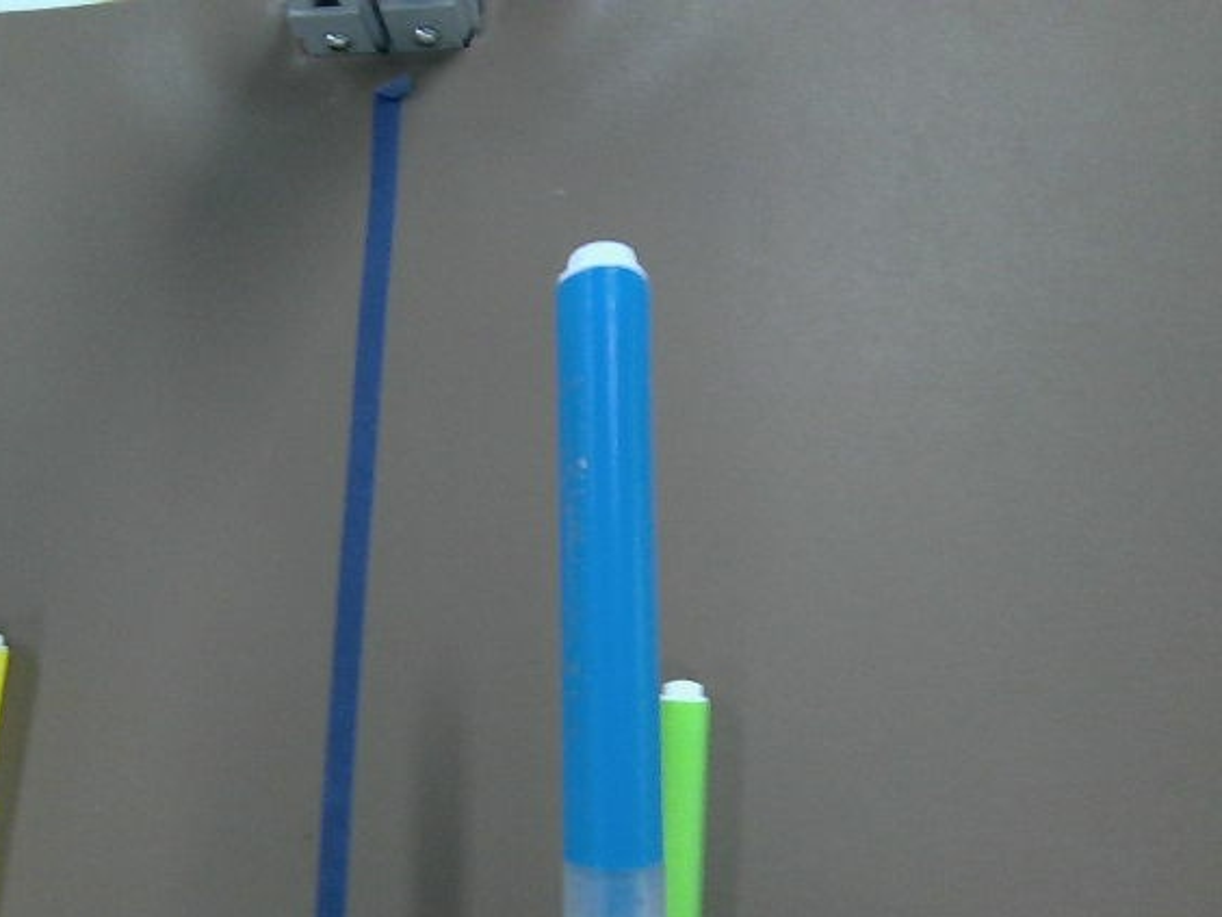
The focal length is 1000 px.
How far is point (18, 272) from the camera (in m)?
0.38
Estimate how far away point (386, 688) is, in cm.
33.4
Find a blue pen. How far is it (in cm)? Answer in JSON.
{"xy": [612, 883], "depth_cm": 14.6}
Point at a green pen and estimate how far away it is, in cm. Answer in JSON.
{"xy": [685, 705], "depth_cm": 30.7}
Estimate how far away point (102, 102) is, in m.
0.39
